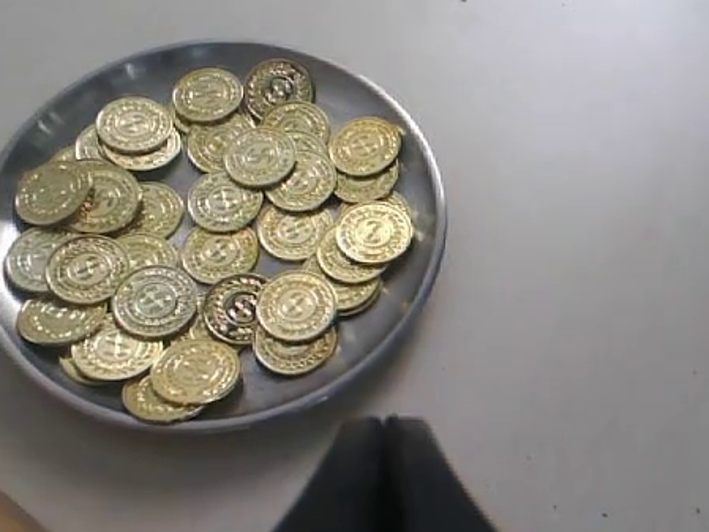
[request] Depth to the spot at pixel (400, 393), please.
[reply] Roughly 30.9 centimetres.
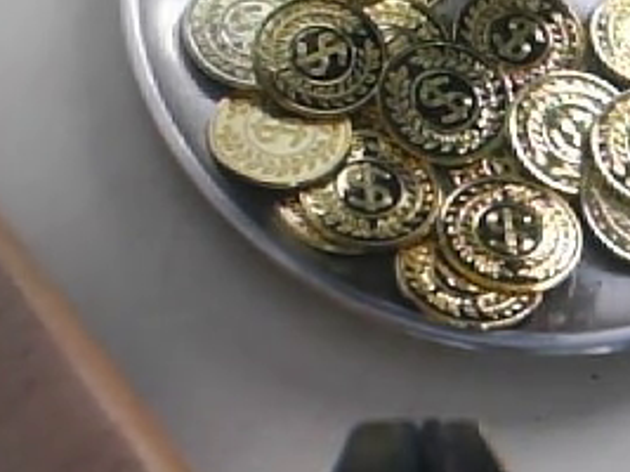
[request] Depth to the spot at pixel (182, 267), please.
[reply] Roughly 27.3 centimetres.
